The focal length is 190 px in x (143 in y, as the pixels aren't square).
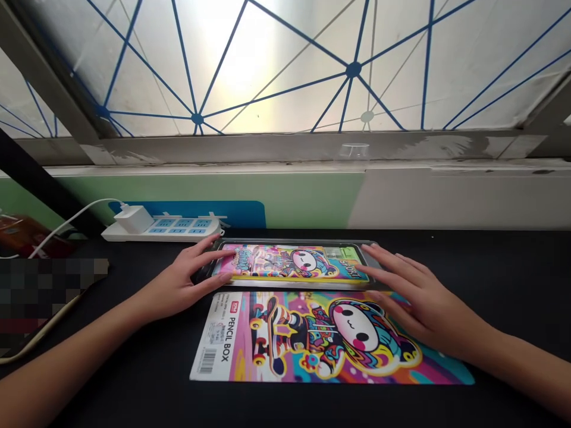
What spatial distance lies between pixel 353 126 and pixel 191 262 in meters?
0.410

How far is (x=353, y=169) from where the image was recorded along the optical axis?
1.123ft

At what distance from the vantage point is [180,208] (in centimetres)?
39.8

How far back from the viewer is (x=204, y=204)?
398 millimetres

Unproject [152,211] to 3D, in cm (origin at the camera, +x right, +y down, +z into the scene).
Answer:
(-30.0, -0.6, 39.7)

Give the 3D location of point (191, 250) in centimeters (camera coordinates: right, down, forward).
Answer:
(-14.8, 7.7, 28.3)

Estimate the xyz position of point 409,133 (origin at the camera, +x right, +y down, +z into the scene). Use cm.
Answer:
(22.4, -19.4, 36.2)

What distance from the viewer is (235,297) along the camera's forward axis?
271 mm

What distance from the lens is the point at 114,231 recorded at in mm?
354

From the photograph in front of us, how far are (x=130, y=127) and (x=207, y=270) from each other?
0.380 meters

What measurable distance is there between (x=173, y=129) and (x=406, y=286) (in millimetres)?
486

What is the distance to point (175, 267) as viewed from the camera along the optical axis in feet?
0.827

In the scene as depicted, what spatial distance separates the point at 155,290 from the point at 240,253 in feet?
0.422

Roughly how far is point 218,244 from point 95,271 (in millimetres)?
232

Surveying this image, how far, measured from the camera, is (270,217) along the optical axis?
0.414 metres

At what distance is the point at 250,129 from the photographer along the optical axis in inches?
13.51

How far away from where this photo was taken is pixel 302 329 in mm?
239
